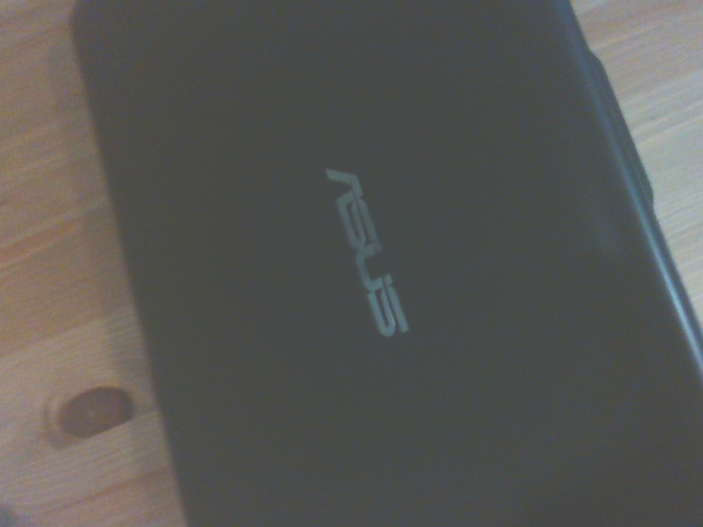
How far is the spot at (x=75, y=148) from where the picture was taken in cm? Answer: 29.5
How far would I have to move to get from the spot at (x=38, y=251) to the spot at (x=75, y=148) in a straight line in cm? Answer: 4.8
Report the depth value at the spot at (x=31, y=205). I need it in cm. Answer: 29.1
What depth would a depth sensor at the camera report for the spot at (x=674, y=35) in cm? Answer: 30.2
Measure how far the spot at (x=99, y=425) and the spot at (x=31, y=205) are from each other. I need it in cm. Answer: 9.9
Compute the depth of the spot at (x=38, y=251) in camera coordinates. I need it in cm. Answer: 28.8
